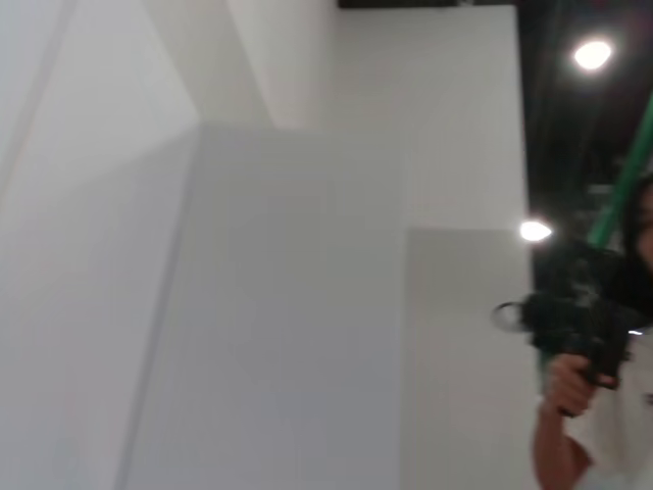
### distance from the spot at pixel (253, 59) to the spot at pixel (539, 40), in meters?
2.80

### Checking: how far is the spot at pixel (55, 261) from my camera right now, in meters?
0.73

### Camera-to-spot at pixel (440, 169) range, in meters?
2.22

### Can you tell how far the spot at pixel (253, 59) is from the camera, in meters?
1.47

### is the spot at pixel (288, 107) further away than 0.9 meters from cam
Yes

### farther from camera: the spot at pixel (472, 234) or the spot at pixel (539, 40)?
spot at pixel (539, 40)

